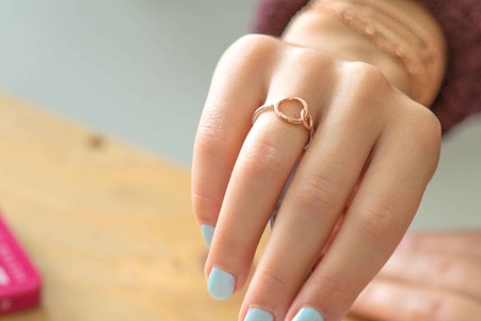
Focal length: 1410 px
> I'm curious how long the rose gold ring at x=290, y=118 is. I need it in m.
0.019m.
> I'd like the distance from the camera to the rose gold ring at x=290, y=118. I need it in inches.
18.8in.
